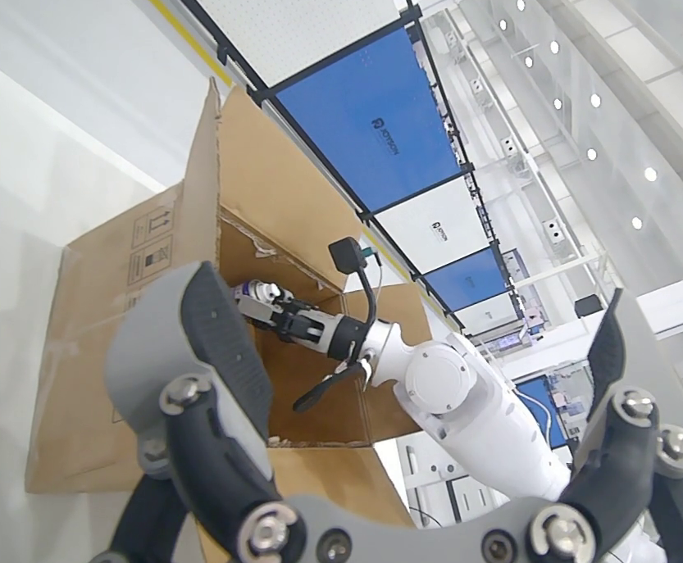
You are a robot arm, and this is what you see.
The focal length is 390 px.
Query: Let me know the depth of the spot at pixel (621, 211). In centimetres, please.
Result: 564.7
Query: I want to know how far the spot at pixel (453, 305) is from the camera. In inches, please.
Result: 197.7
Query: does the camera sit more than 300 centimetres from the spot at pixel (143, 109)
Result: No
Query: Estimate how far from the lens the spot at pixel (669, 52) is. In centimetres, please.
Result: 408.1
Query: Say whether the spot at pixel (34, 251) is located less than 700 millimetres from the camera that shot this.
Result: Yes
